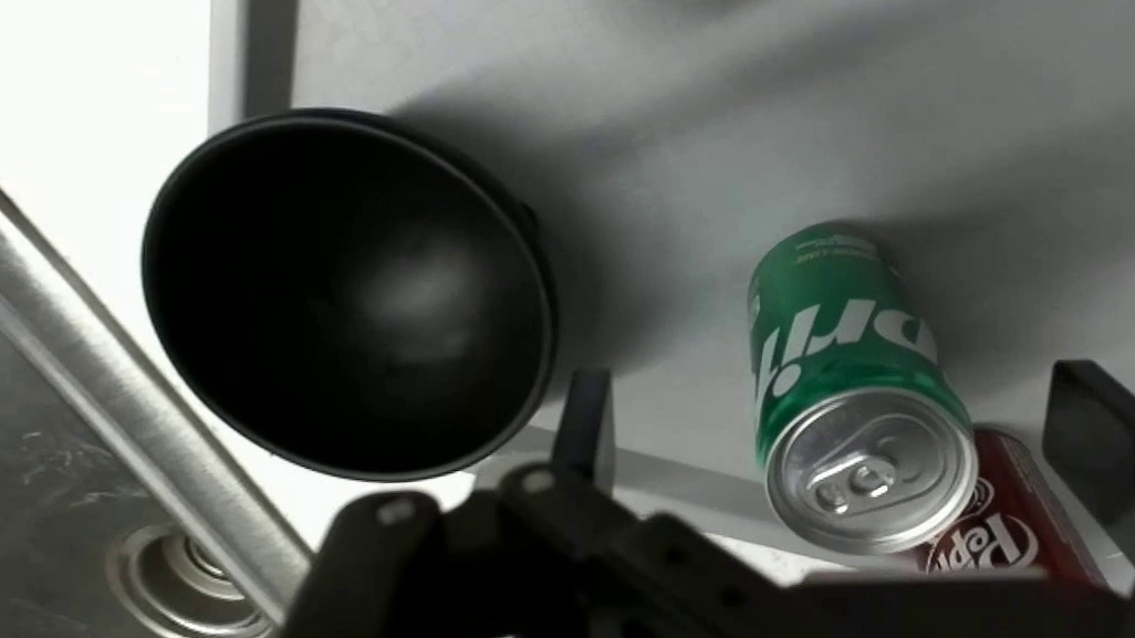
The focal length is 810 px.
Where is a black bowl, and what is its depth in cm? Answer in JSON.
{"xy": [344, 293], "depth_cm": 28.3}
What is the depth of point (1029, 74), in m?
0.263
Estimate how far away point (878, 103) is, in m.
0.268
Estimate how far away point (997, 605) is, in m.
0.089
